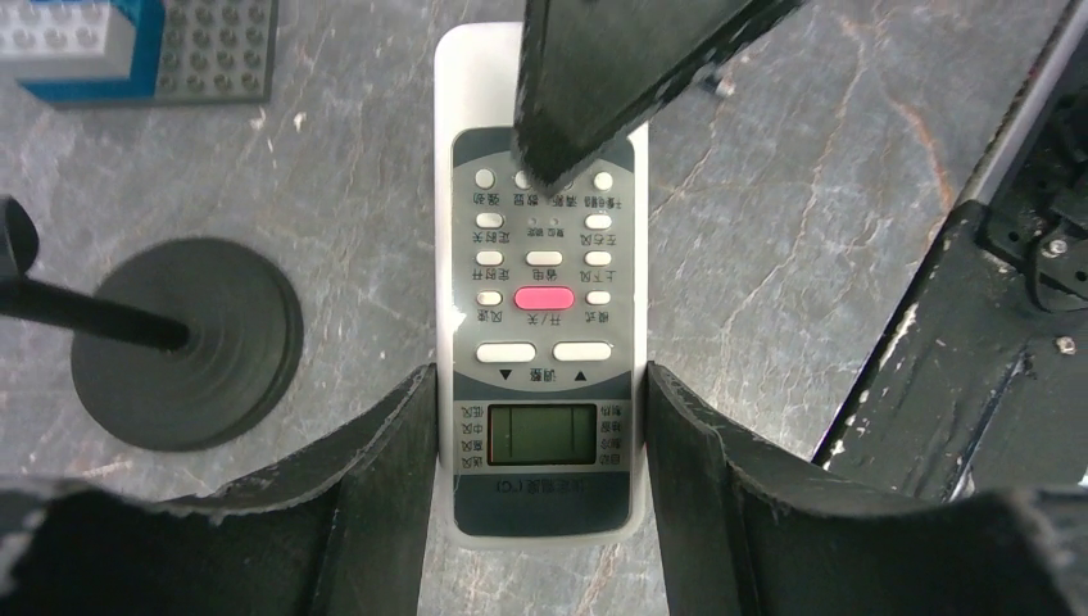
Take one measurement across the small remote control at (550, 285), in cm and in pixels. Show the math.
Real size ≈ 5.1 cm
Edge pixels: (436, 285), (646, 285)
Size in pixels = 646 − 436 = 210 px
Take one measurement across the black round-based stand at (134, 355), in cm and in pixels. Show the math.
Real size ≈ 9.9 cm
Edge pixels: (118, 437), (156, 247)
Size in pixels = √((156 − 118)² + (437 − 247)²) = 194 px
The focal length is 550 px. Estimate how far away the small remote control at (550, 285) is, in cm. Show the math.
Depth = focal length × real size ÷ size in pixels = 550 × 5.1 ÷ 210 = 13.4 cm
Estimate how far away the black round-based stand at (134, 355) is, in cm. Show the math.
Depth = focal length × real size ÷ size in pixels = 550 × 9.9 ÷ 194 = 28.1 cm
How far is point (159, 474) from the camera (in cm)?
28.1
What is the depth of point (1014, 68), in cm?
34.5
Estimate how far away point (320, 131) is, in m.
0.329
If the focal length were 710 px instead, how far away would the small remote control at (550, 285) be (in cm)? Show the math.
Depth = focal length × real size ÷ size in pixels = 710 × 5.1 ÷ 210 = 17.2 cm
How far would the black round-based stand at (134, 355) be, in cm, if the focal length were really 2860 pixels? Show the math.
Depth = focal length × real size ÷ size in pixels = 2860 × 9.9 ÷ 194 = 145.9 cm
